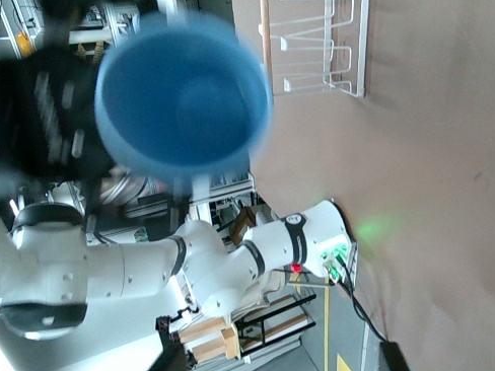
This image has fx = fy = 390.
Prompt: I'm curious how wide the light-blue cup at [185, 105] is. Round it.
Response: Somewhere near 4 in.

